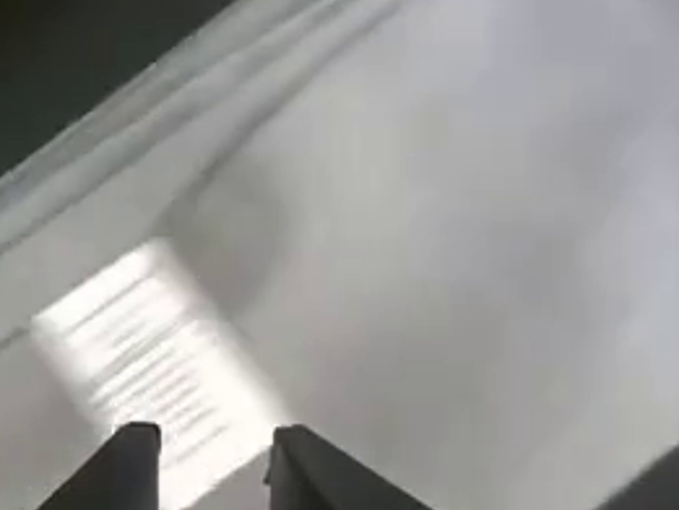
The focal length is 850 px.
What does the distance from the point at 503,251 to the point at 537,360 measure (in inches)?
0.91

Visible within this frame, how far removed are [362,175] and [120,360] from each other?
6.0cm

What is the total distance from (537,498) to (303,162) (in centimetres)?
8.3

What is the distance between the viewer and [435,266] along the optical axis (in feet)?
0.576

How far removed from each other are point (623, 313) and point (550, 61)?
53 millimetres

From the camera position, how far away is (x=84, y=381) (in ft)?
0.513

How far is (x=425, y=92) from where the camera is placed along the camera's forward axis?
0.585 ft

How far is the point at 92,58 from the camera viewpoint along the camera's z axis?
0.163m

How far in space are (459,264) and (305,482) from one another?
98 mm

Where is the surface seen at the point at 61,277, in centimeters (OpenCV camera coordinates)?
(-5.3, 0.4, 15.6)

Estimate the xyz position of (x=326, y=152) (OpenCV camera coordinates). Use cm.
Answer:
(-0.3, -2.0, 17.1)

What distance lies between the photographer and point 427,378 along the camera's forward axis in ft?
0.570

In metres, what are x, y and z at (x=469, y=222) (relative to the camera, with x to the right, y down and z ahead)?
(0.025, -0.006, 0.178)

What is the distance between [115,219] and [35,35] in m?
0.040

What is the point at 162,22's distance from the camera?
166mm

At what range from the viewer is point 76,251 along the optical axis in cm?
15.7

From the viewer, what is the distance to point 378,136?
175mm

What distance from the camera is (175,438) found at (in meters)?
0.160
